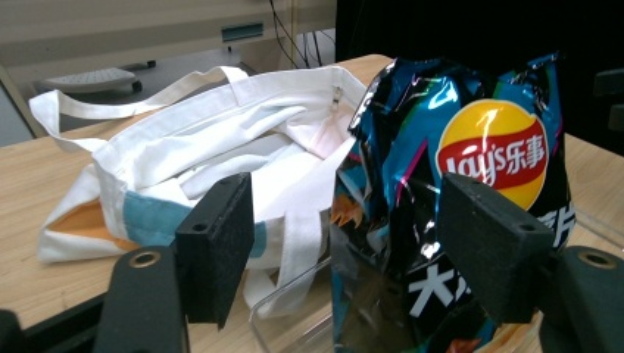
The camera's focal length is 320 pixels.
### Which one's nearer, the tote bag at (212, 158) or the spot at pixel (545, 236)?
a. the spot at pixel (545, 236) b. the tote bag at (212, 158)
a

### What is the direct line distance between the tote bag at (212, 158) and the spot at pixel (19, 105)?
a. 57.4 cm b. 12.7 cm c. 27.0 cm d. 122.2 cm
d

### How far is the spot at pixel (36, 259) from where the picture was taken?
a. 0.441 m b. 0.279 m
b

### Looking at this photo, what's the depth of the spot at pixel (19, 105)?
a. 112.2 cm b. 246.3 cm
a

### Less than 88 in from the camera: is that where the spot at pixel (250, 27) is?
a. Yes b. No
a

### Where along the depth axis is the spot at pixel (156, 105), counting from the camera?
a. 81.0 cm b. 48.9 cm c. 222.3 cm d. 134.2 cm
b

